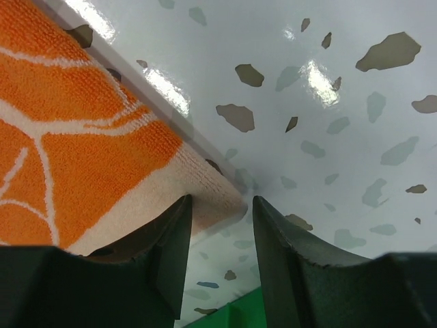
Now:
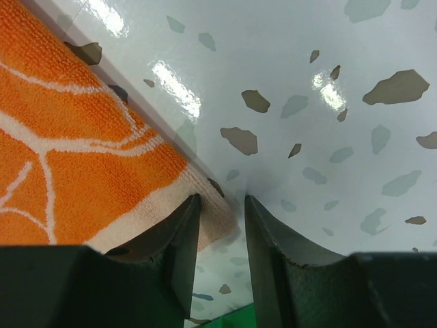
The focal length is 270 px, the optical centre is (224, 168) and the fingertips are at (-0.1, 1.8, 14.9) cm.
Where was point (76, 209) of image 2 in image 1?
[76, 195]
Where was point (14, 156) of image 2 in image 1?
[9, 142]
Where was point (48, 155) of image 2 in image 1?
[43, 139]
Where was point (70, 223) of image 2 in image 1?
[71, 211]
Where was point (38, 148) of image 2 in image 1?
[33, 132]
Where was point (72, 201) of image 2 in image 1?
[71, 187]
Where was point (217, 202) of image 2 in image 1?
[216, 183]
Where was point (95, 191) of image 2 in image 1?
[97, 172]
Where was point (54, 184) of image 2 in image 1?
[52, 169]
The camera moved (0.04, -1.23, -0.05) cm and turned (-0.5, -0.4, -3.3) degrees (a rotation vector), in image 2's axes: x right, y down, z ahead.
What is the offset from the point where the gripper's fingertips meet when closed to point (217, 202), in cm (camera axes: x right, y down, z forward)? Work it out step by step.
Same point in image 1: (216, 183)
Lens distortion: small
With the camera's turn undone = (216, 183) rotated by (0.5, 0.4, 3.3) degrees = (217, 180)
Shift in y = 180 - 202 = -22 px
Pixels from centre = 180 - 168 = 12 px
Depth = (focal length · move down - pixels from centre · move ahead) / shift = (270 · (-1.23) - 12 · (-0.05)) / (-22) = (-332.1 - (-0.6)) / (-22) = -331.5 / (-22) = 15.1 cm
Right of the camera = (x - centre x) · depth / focal length = (217 - 224) · 15.1 / 270 = -0.4 cm
Down from the camera = (y - centre y) · depth / focal length = (202 - 168) · 15.1 / 270 = 1.9 cm
From the fingertips = (right, down, depth) - fingertips = (-0.4, 1.9, 15.1) - (-0.1, 1.8, 14.9) = (-0.3, 0.1, 0.2) cm
Between the fingers? yes
